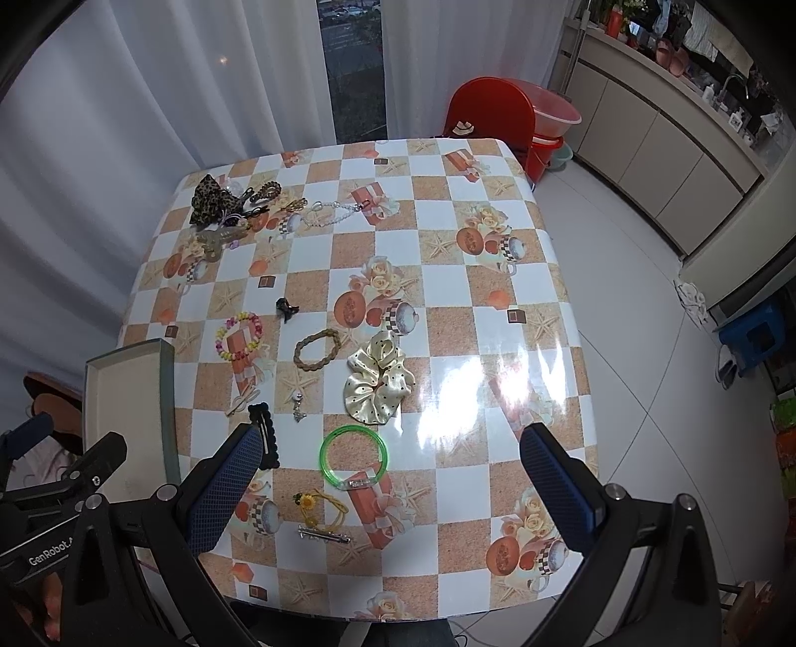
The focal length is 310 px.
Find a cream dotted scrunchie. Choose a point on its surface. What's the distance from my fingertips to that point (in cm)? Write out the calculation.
Where the fingertips would meet: at (392, 423), depth ~ 12.9 cm
Cream dotted scrunchie: at (378, 381), depth ~ 34.8 cm
Forward = object depth - fingertip depth = 34.8 - 12.9 = 21.9 cm
Right of the fingertips ~ -1.4 cm
Down from the fingertips ~ 1.2 cm
Distance = sqrt(forward**2 + right**2 + down**2) = sqrt(21.9**2 + (-1.4)**2 + 1.2**2) = 22.0 cm
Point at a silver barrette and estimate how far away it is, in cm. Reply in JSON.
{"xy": [324, 536], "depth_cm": 29.1}
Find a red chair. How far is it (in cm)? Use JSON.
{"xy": [490, 115], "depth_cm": 82.2}
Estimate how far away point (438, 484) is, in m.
0.313
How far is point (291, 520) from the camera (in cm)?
29.9
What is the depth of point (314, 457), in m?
0.328
